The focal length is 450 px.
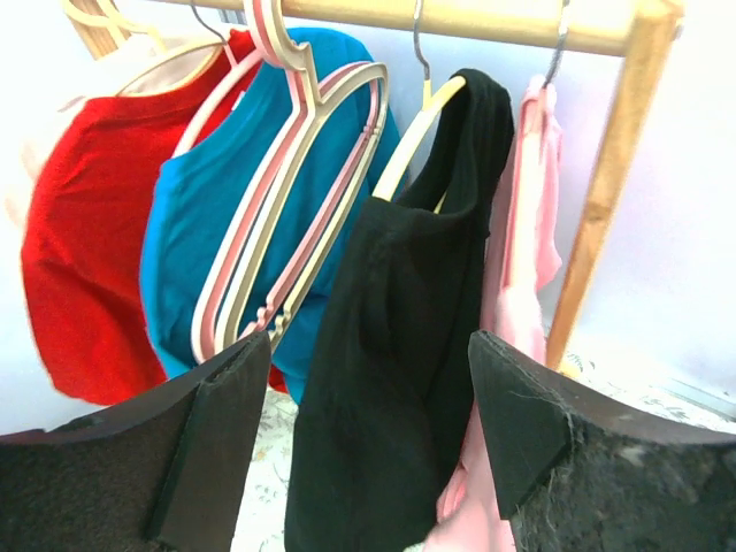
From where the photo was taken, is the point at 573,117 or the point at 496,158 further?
the point at 573,117

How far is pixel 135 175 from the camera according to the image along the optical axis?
450 mm

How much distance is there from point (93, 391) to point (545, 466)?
59.8 centimetres

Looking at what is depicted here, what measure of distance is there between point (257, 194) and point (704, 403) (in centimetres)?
69.2

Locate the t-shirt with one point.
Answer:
(414, 345)

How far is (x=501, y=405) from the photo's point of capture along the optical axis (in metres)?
0.114

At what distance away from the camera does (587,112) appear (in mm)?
500

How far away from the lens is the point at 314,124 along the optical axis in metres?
0.387

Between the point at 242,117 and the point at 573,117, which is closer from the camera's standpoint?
the point at 242,117

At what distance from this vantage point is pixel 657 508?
0.186 feet

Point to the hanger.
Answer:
(405, 150)

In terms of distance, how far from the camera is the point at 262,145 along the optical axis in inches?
17.09

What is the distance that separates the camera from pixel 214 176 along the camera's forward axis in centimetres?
41.0

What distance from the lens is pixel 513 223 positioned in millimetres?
249

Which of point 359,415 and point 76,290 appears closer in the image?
point 359,415

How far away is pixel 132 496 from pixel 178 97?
474mm

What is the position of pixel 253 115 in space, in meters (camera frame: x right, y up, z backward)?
(-0.110, 0.153, -0.415)

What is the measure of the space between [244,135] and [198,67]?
11.3cm

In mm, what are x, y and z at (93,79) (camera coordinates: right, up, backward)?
(-275, 199, -438)
